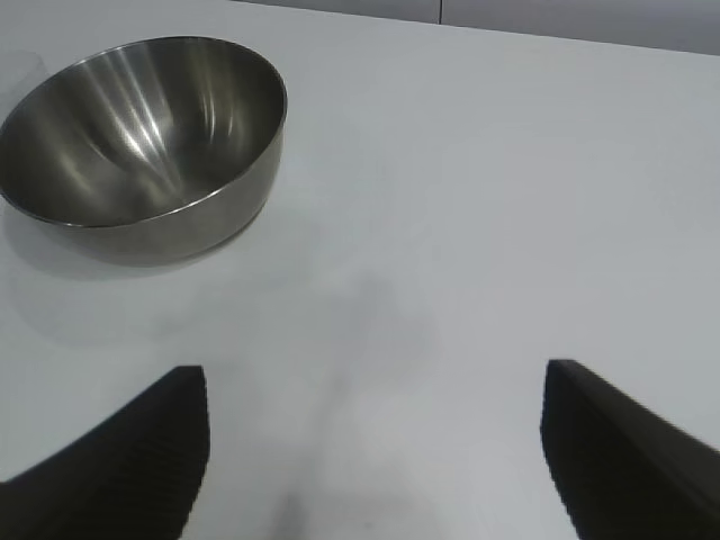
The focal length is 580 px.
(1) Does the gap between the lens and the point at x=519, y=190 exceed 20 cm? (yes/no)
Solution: yes
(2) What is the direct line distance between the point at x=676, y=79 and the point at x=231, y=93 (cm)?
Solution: 44.4 cm
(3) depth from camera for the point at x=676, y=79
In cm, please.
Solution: 59.3 cm
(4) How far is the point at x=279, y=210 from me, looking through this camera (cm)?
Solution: 47.6 cm
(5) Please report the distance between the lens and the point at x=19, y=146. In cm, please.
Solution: 41.8 cm
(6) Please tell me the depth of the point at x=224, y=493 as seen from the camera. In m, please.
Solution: 0.326 m
